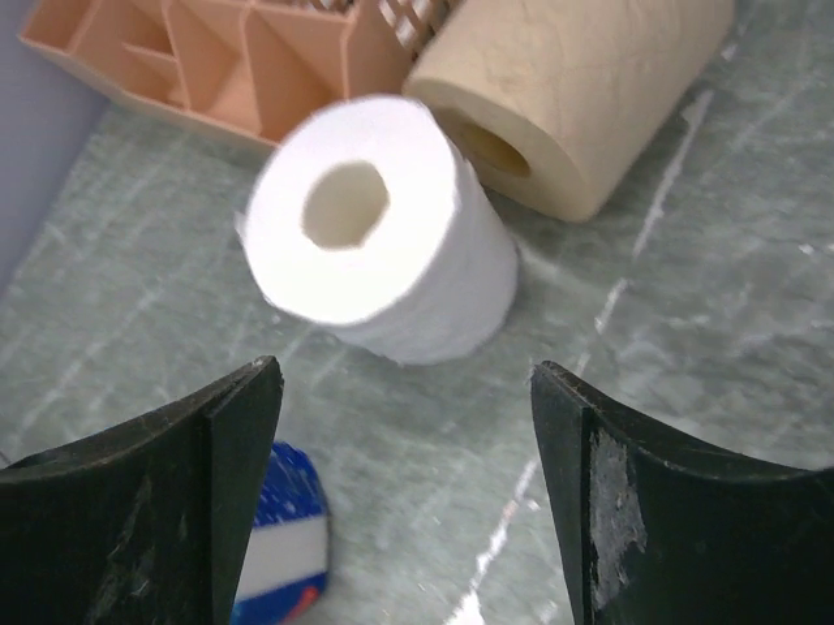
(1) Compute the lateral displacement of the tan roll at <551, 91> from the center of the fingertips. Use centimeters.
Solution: Probably 5.1cm to the right.
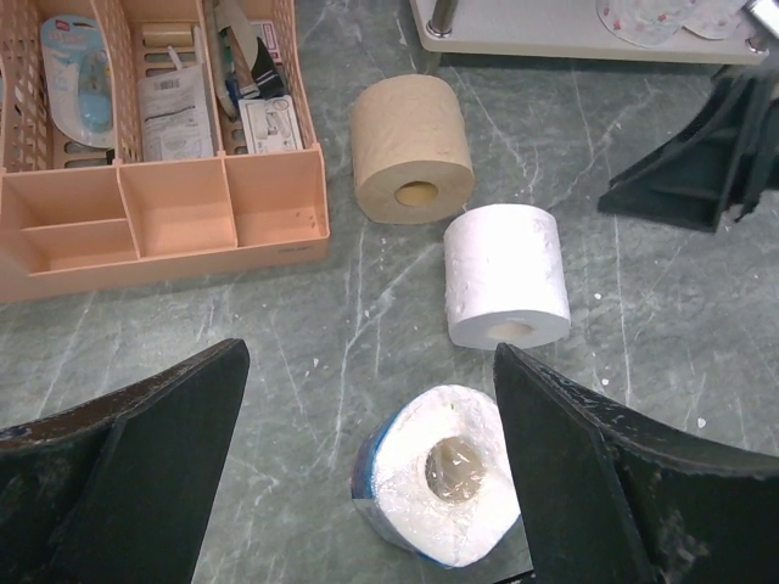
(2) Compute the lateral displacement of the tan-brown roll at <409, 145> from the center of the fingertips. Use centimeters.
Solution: Probably 1.4cm to the right.
